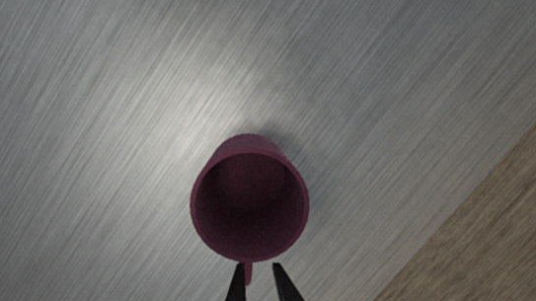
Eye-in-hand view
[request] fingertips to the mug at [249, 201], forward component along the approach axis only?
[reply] 13.1 centimetres or so.
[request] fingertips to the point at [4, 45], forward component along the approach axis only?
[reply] 14.3 centimetres or so.
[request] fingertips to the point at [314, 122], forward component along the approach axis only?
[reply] 13.5 centimetres or so.
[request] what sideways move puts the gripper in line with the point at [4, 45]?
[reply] Around 20.9 centimetres to the left.
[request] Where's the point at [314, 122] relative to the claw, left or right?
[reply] The point at [314, 122]? right.
